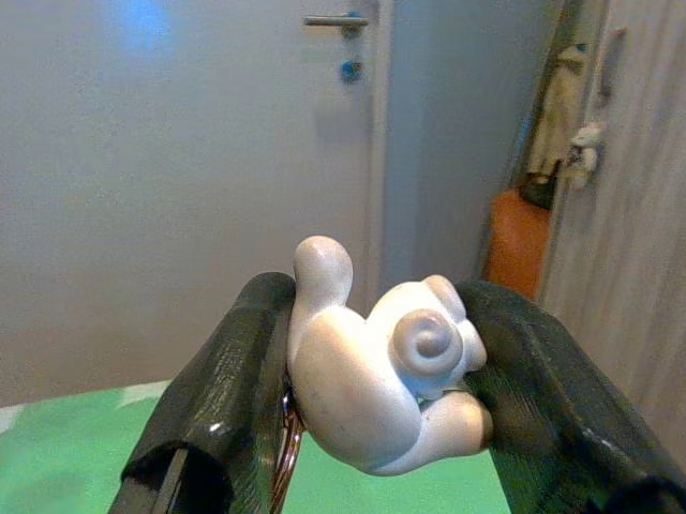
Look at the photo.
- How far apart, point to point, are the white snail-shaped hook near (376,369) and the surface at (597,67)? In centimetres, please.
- 84.3 centimetres
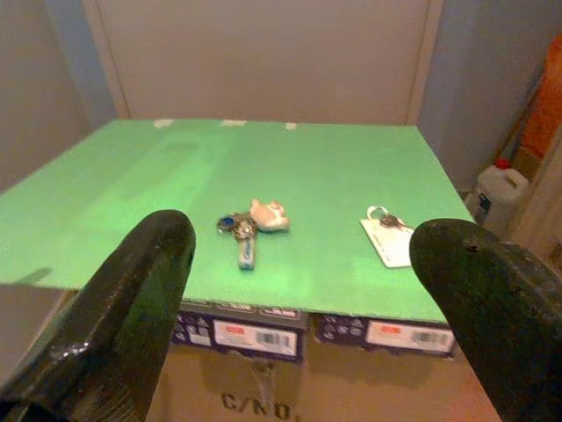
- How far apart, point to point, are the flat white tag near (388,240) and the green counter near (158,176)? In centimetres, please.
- 35.4 centimetres
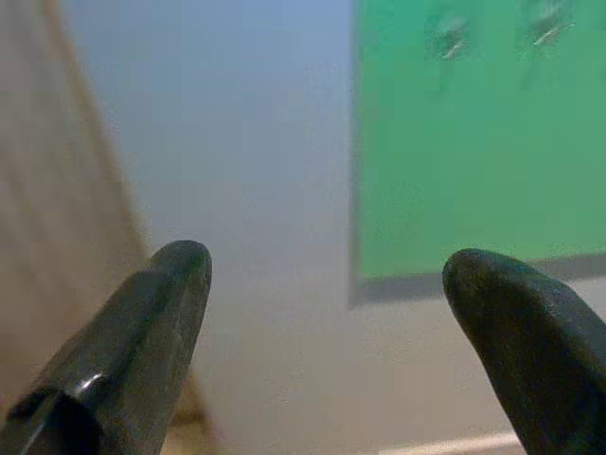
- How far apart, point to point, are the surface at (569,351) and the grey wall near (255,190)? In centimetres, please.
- 42.4 centimetres
